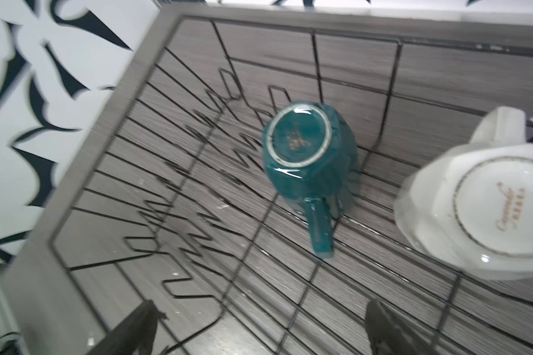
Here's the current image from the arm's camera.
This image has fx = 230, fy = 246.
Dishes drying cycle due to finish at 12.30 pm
1. hand lined up w/ the teal mug at pixel [304, 157] to within 2cm? Yes or no?
No
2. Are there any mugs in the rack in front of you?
Yes, there are.
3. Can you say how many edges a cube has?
A cube has twelve edges.
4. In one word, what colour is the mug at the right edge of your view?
White
5. how much to nudge the hand left or right for the upturned white mug at pixel [497, 207]
A rough figure will do.
Right 12cm
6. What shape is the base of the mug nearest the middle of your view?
Round
7. how far ahead along the gripper direction is the upturned white mug at pixel [497, 207]
A rough figure will do.
3cm
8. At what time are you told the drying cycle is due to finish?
The drying cycle is due to finish at 12.30 pm.
9. how far sideways is the dish rack at pixel [197, 150] from the tool tip
A rough figure will do.
Left 10cm
